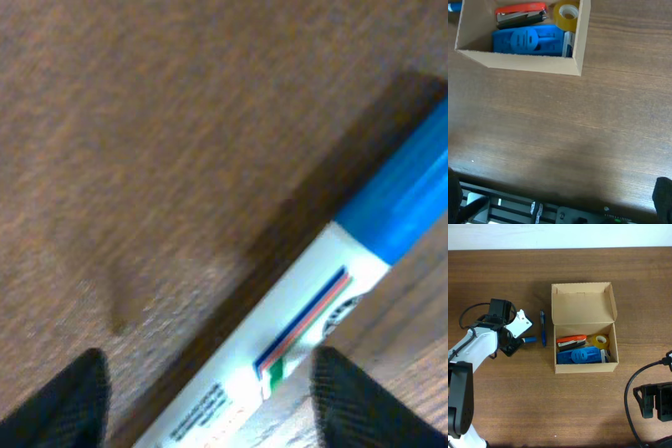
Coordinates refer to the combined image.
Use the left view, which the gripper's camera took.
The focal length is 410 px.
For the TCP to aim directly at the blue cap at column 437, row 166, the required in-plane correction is 0.042 m right and 0.049 m up.
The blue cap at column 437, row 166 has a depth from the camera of 0.074 m.
